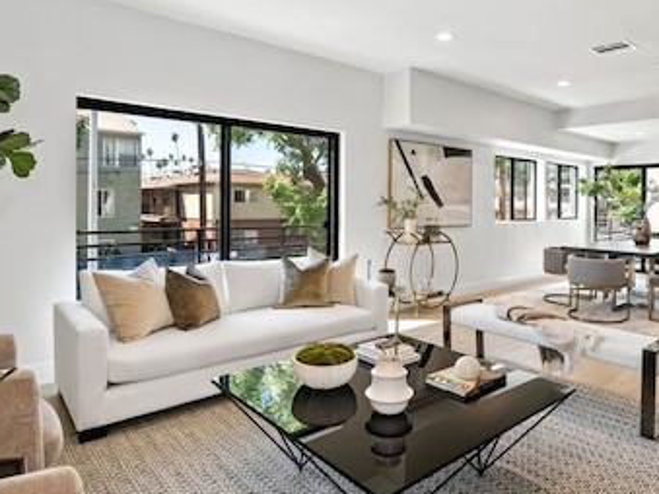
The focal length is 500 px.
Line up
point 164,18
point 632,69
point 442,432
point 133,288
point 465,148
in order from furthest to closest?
point 465,148, point 632,69, point 164,18, point 133,288, point 442,432

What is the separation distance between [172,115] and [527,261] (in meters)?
5.92

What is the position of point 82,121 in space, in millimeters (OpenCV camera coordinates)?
(-1835, -969, 3971)

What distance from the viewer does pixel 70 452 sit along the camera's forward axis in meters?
2.82

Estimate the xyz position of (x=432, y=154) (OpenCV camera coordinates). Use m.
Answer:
(1.34, -1.19, 6.20)

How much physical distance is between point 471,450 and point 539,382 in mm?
790

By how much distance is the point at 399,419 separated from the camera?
6.94 ft

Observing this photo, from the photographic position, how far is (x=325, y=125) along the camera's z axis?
5.12m

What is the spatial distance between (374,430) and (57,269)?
2.78 meters

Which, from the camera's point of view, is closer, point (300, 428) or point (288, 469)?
point (300, 428)

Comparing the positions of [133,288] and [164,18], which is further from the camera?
[164,18]

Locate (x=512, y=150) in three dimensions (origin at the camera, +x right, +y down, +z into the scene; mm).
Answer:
(2843, -1495, 7345)

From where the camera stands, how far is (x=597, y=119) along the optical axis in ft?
22.0

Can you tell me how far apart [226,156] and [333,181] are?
1239 millimetres

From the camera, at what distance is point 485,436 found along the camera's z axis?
6.32 feet

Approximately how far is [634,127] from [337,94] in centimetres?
471

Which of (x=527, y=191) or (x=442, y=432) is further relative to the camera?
(x=527, y=191)

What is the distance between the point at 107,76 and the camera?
3.86 meters

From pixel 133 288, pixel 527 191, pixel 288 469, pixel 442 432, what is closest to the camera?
pixel 442 432

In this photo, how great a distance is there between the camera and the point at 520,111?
21.7 ft

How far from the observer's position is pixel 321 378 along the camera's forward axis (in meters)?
2.36

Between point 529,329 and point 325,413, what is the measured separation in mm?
1626

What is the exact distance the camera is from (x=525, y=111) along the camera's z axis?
6697mm
